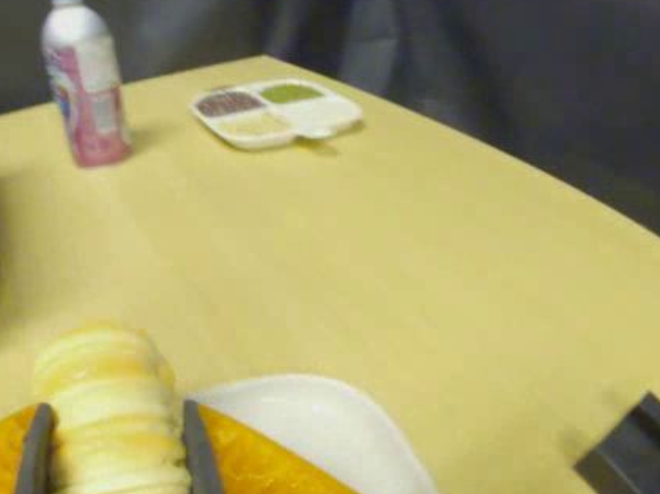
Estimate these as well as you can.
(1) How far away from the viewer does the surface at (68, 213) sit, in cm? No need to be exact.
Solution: Close to 37 cm.
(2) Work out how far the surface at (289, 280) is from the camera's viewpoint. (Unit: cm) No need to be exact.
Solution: It's about 32 cm away.
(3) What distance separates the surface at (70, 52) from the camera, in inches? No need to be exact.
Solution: That's 14 in.
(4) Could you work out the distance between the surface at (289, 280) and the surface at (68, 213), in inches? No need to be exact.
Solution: Straight line: 8 in.
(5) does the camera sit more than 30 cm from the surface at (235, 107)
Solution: Yes.
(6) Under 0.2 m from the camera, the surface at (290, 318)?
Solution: No.
